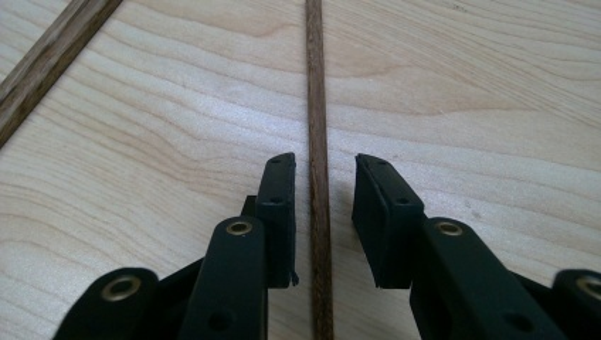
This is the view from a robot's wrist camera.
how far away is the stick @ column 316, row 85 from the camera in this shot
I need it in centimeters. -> around 12.8cm
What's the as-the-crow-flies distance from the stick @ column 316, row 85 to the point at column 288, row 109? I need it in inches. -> around 0.6in
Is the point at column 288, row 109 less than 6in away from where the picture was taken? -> yep
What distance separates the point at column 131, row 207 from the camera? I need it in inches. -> around 4.3in
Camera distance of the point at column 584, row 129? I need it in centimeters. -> around 12.7cm
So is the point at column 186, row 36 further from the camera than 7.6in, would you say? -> nope
